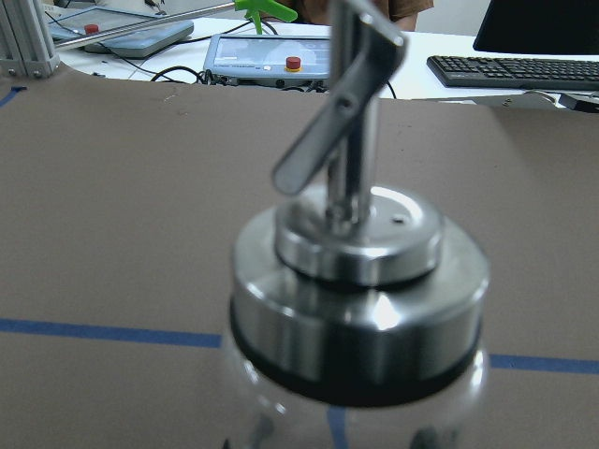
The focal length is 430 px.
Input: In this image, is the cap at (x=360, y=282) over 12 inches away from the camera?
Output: Nope
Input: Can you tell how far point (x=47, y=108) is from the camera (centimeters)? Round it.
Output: 51
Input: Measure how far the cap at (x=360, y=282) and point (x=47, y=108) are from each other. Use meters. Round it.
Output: 0.50
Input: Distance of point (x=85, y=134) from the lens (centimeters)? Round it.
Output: 47
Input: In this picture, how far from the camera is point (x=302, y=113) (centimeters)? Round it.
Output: 54
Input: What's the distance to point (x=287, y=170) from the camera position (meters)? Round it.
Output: 0.16
